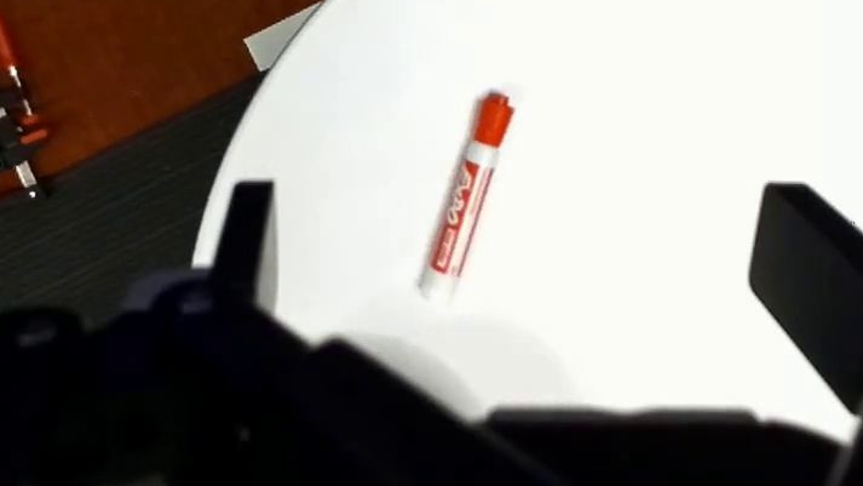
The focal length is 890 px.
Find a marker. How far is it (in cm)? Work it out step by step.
Position in the image: (476, 164)
Edge pixels: (432, 301), (500, 95)
Span in pixels = sqrt((500 - 432)^2 + (301 - 95)^2) = 217 px
Physical span ≈ 12.5 cm
Distance from the camera = focal length * physical span / span in pixels = 890 * 12.5 / 217 = 51.3 cm
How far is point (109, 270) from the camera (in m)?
1.21
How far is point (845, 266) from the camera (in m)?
0.13
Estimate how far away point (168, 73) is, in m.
1.17
